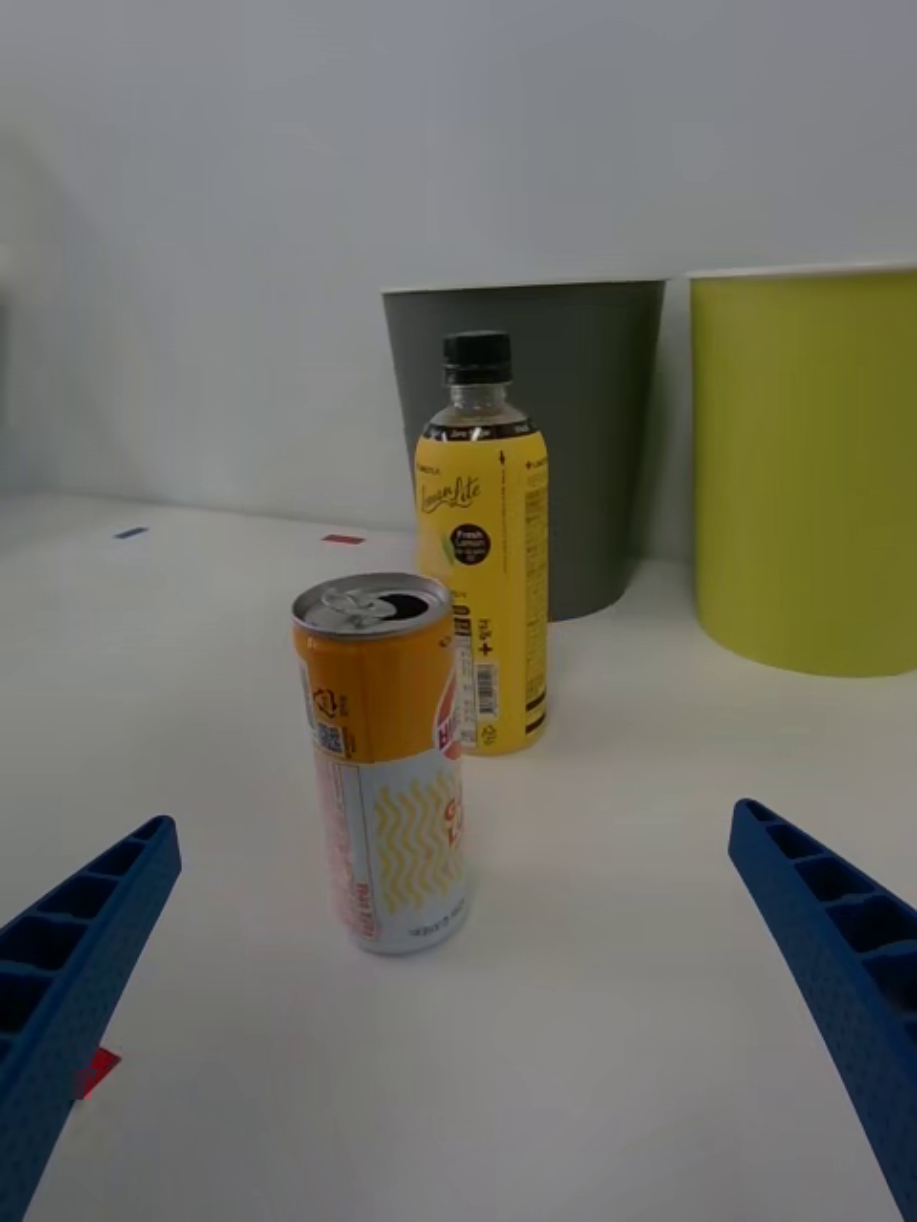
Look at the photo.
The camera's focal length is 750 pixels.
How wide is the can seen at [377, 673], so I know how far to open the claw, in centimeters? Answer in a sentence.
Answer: Side to side, the width of the can seen at [377, 673] is about 4.8 cm.
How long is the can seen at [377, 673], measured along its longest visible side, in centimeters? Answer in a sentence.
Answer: From one end to the other, the can seen at [377, 673] is roughly 13.6 cm.
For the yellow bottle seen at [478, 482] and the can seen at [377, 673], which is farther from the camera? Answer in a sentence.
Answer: From the camera's viewpoint, the farther of the yellow bottle seen at [478, 482] and the can seen at [377, 673] is the yellow bottle.
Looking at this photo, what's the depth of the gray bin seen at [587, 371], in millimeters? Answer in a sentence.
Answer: From where the picture was taken, the gray bin seen at [587, 371] is about 464 mm away.
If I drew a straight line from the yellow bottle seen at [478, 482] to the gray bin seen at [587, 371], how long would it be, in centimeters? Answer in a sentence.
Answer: The vector from the yellow bottle seen at [478, 482] to the gray bin seen at [587, 371] has a length of 17.5 cm.
